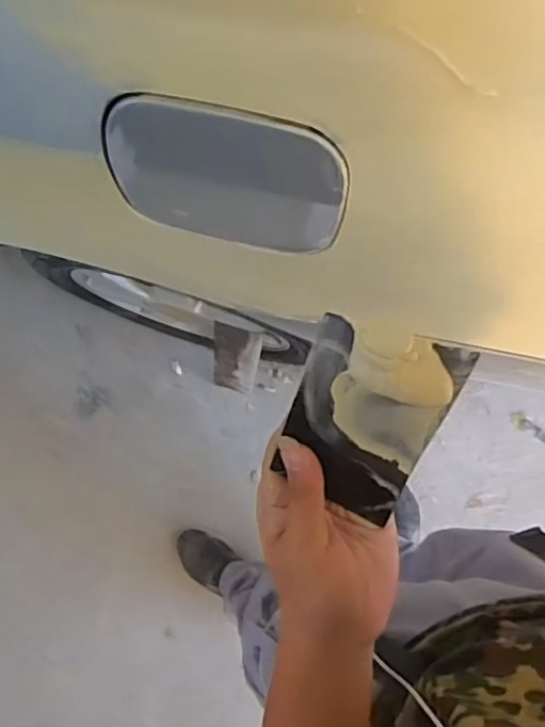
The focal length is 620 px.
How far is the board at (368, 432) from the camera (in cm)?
32.1
